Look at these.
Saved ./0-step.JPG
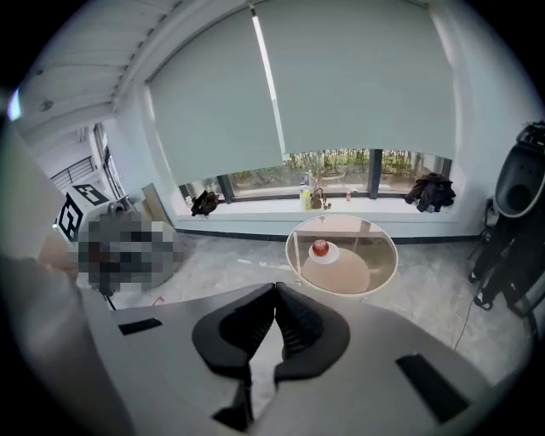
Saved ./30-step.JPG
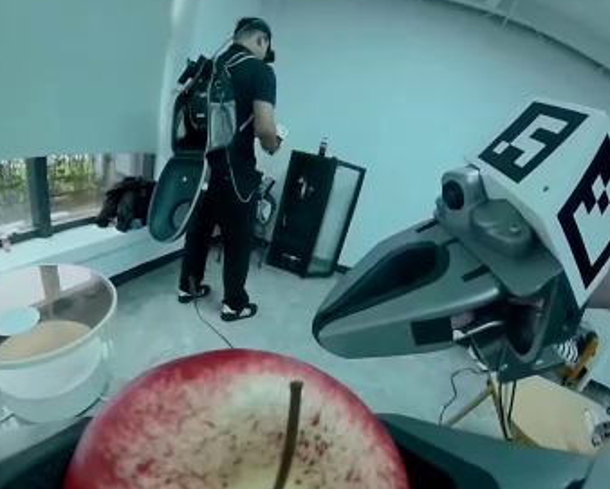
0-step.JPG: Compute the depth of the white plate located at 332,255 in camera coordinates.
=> 644 millimeters
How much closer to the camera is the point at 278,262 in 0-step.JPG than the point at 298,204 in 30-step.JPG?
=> 1430 millimeters
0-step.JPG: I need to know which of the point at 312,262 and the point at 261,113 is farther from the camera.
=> the point at 261,113
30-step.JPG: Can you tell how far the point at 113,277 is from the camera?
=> 1642 millimeters
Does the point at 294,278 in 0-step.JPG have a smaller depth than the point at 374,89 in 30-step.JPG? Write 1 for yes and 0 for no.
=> 1
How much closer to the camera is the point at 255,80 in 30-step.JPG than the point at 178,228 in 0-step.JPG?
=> 820 millimeters
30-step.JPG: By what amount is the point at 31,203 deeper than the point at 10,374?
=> 624 millimeters
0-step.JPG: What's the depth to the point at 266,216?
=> 1414 millimeters
